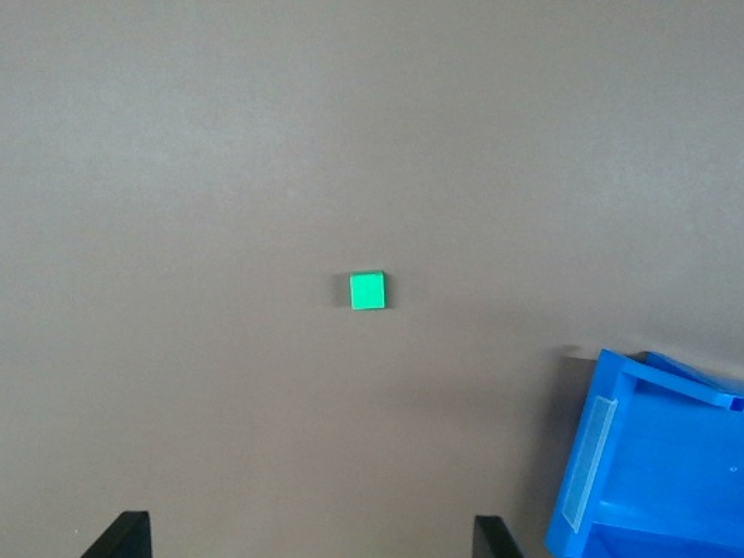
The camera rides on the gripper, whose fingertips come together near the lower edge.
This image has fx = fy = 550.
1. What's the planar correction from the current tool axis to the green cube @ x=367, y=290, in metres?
0.031 to the right, then 0.082 up
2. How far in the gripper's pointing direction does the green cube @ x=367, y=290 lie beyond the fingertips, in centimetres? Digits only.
41.6
